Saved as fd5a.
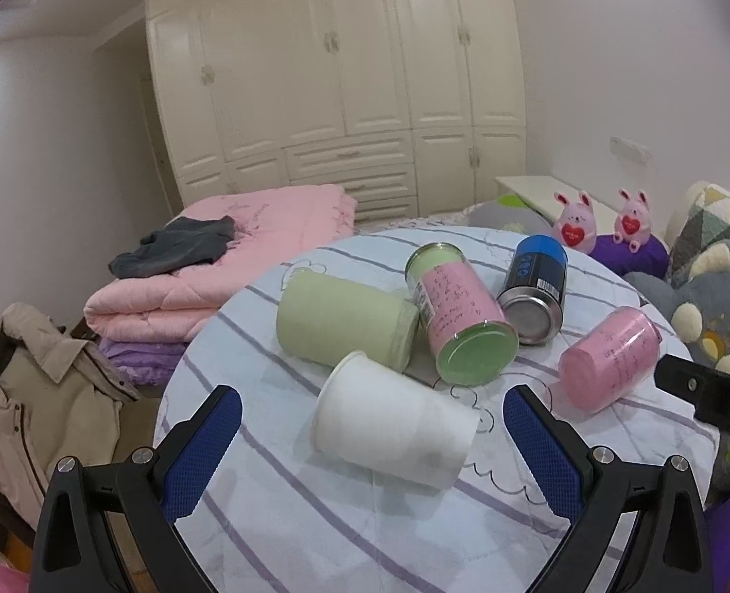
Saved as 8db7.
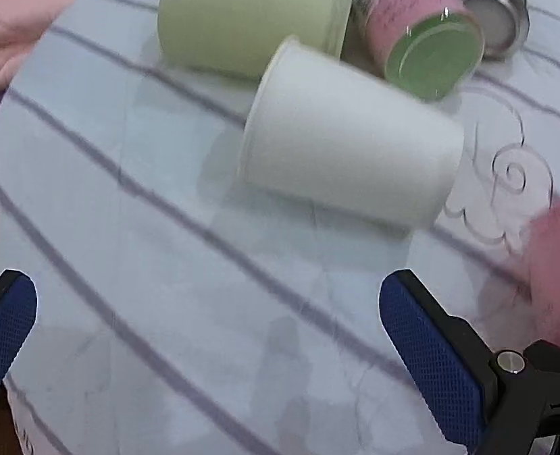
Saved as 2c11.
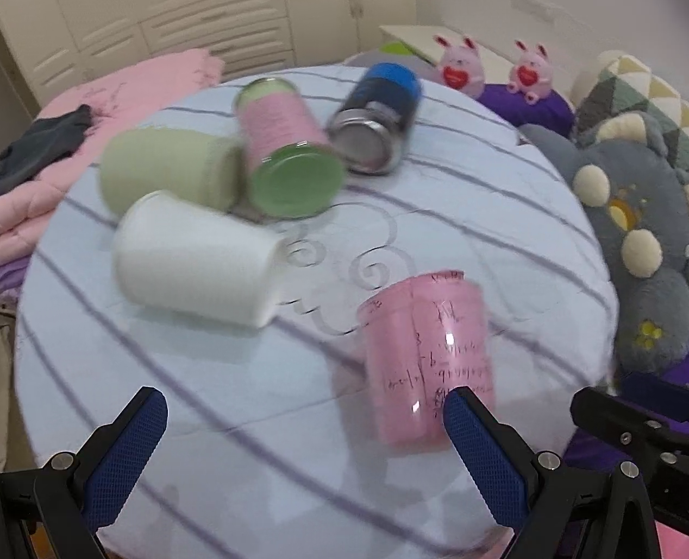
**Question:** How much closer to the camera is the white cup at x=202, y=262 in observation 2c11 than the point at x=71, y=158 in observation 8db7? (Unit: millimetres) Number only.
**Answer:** 64

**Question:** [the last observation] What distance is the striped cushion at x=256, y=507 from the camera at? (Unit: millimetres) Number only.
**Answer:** 131

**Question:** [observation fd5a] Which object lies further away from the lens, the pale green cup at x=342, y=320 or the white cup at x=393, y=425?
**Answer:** pale green cup

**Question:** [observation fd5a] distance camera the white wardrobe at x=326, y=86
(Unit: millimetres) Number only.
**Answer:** 1522

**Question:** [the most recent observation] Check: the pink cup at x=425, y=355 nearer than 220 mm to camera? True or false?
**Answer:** true

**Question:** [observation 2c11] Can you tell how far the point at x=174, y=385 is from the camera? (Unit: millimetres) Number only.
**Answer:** 166

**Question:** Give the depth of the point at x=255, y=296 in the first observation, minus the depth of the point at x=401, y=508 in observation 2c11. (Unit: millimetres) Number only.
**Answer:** 252

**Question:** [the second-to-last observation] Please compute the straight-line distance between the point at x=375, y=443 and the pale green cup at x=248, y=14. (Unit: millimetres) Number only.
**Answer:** 209

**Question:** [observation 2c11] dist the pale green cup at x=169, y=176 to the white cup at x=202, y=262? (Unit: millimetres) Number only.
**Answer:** 94

